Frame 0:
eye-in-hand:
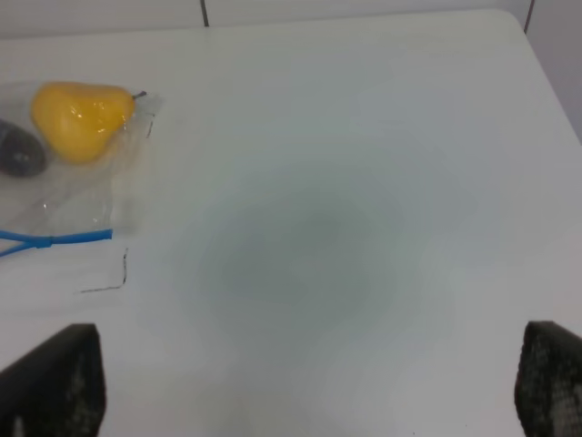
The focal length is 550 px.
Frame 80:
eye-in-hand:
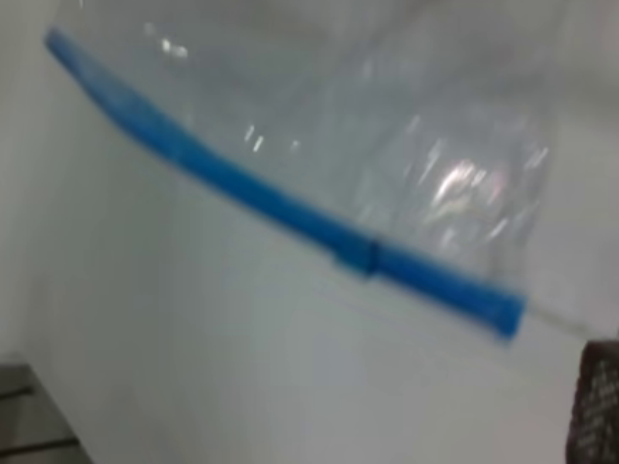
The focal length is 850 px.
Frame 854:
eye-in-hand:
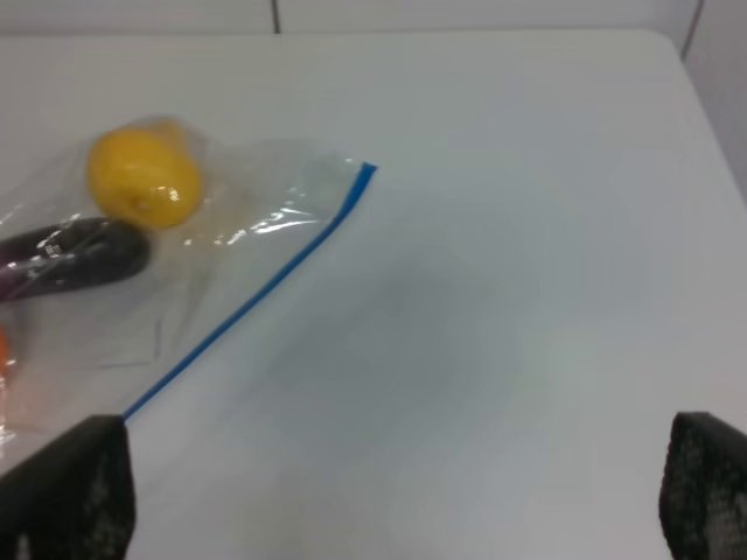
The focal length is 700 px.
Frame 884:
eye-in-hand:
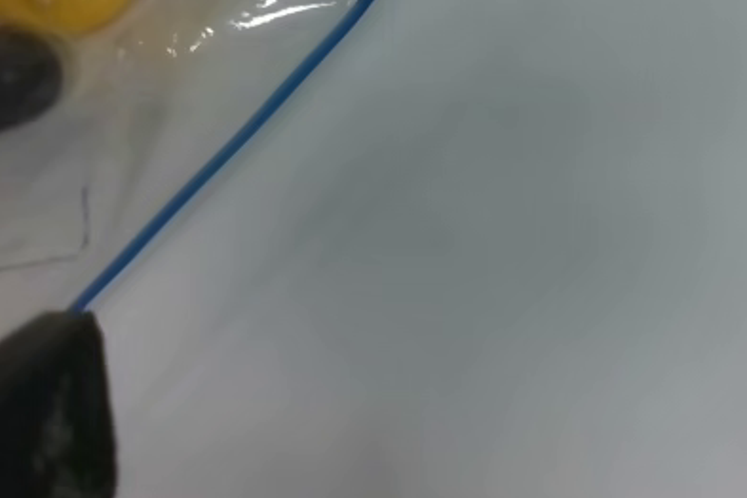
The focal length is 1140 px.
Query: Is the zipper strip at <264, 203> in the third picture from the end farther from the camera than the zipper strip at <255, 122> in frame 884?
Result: No
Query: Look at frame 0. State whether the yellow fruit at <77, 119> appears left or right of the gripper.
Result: left
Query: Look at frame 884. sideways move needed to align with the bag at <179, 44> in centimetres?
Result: 14.9 left
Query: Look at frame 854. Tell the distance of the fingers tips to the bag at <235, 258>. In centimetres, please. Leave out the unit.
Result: 41.2
